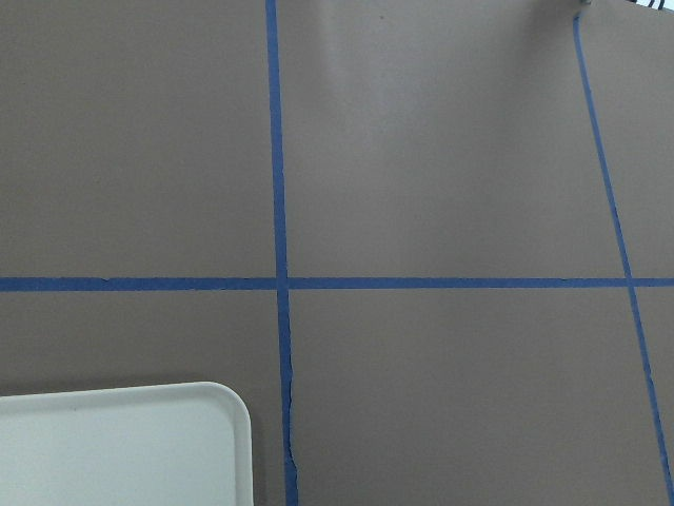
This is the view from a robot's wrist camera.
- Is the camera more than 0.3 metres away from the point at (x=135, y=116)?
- Yes
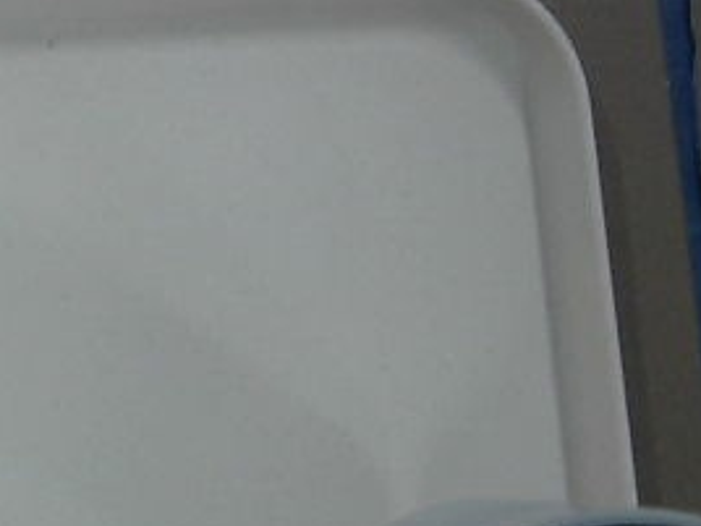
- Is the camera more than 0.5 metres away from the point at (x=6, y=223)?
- No
